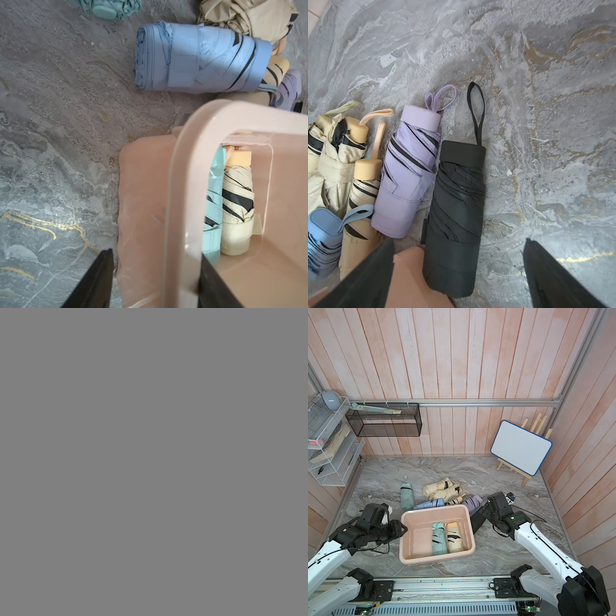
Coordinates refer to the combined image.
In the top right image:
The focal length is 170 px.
Operator: Along the gripper's forward direction, how far do the fingertips have left to the purple umbrella at <407, 173>?
Robot: approximately 4.8 in
Operator: Tell me the sideways offset of the purple umbrella at <407, 173> relative to the end effector.
Robot: left by 2.7 in
Operator: What is the Euclidean distance from the gripper fingertips to the black umbrella at <455, 213>?
Robot: approximately 3.6 in
